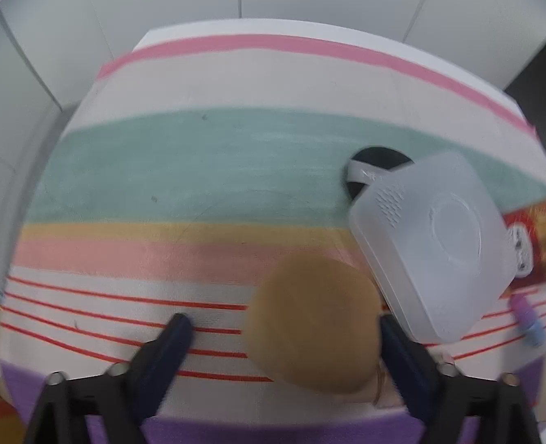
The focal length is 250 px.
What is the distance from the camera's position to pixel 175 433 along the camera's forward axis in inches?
3.55

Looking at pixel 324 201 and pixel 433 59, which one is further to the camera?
pixel 433 59

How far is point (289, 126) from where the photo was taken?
15.3cm

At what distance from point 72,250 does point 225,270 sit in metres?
0.104

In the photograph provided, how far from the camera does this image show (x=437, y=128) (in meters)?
0.165

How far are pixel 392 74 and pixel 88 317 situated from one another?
29.9 cm

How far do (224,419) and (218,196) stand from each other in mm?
119

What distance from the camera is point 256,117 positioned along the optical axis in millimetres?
155

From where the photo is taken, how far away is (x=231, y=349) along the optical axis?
10.9 centimetres

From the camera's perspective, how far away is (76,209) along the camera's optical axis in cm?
13.0

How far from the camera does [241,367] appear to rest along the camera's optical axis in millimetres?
106

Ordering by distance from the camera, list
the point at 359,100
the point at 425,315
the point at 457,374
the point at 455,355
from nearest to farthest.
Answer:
the point at 457,374
the point at 425,315
the point at 455,355
the point at 359,100

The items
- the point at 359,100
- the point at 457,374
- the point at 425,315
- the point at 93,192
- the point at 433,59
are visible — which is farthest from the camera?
the point at 433,59

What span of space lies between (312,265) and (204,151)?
0.309 ft

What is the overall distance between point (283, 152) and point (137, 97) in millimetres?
131

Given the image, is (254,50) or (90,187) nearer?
(90,187)

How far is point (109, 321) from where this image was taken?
0.109m

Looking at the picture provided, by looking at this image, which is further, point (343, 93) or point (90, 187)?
point (343, 93)

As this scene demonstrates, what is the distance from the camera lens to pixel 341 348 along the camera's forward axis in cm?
8.8

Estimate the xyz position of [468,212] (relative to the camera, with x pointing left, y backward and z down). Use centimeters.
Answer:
(-9.2, -9.3, -0.7)

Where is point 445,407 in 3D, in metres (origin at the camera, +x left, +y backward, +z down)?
(-0.049, -0.043, 0.050)

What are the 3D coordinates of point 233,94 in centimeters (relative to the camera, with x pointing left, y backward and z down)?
(2.9, -16.3, -9.2)

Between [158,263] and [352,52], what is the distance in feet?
0.783
